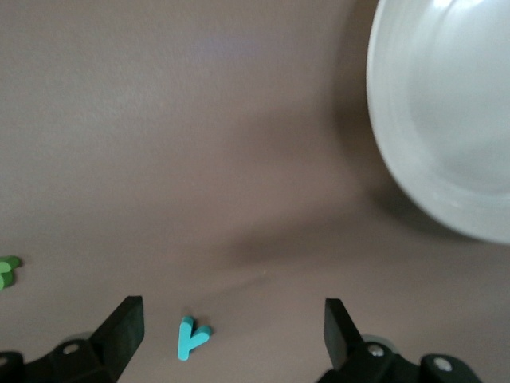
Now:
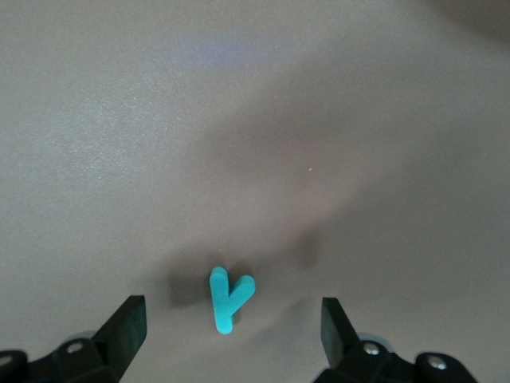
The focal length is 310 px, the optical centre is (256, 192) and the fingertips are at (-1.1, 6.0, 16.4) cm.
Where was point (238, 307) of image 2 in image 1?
[195, 346]
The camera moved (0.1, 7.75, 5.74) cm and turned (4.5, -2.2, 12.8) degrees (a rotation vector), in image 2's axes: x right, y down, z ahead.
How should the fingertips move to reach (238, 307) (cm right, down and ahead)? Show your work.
Same point in image 1: (195, 346)
Lens distortion: small
With the camera's turn undone = (195, 346) rotated by (-4.5, 2.2, -12.8) degrees = (244, 386)
Disparity in y = 386 - 307 = 79 px
Pixels from centre = 386 - 192 = 194 px
Depth = (focal length × move down - pixels from centre × move ahead) / disparity = (310 × 7.75 - 194 × 5.74) / 79 = (2402.5 - 1113.56) / 79 = 1288.94 / 79 = 16.3 cm
Right of the camera = (x - centre x) × depth / focal length = (238 - 256) × 16.3 / 310 = -0.9 cm
Down from the camera = (y - centre y) × depth / focal length = (307 - 192) × 16.3 / 310 = 6.0 cm
Offset = (right, down, depth) - fingertips = (-0.9, 6.0, 16.3) - (-1.1, 6.0, 16.4) = (0.2, 0.0, -0.1) cm
If I closed now, would that point be between the fingertips? yes
